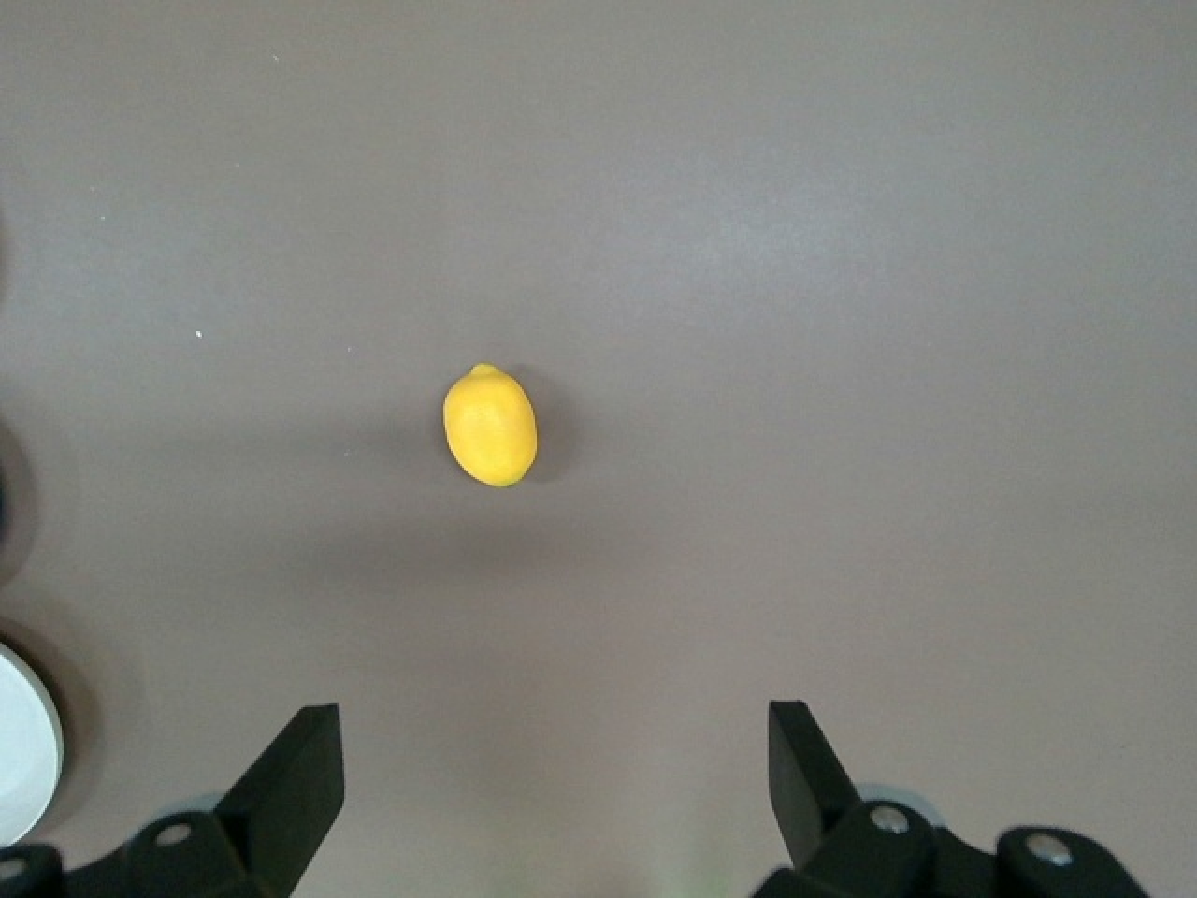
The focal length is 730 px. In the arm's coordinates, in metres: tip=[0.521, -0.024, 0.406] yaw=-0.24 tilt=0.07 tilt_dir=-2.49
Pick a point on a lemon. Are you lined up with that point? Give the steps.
Lemon: pixel (489, 410)
Spot straight below the gripper: (607, 437)
Error right in the image ≈ -0.083 m
Error up in the image ≈ 0.029 m
Image right, in the arm's axes = (cos(yaw), sin(yaw)) = (cos(-0.24), sin(-0.24)) = (0.971, -0.238)
Image up, in the arm's axes = (-sin(yaw), cos(yaw)) = (0.238, 0.971)
Move = error right × image right + error up × image up = -0.083 × (0.971, -0.238) + 0.029 × (0.238, 0.971) = (-0.074, 0.048) m
Target = tip + move = (0.521, -0.024) + (-0.074, 0.048) = (0.447, 0.024) m
Length of the move = √((-0.074)² + 0.048²) = 0.088 m
Lined up (within 0.02 m)? 0.088 ≥ 0.02, so no
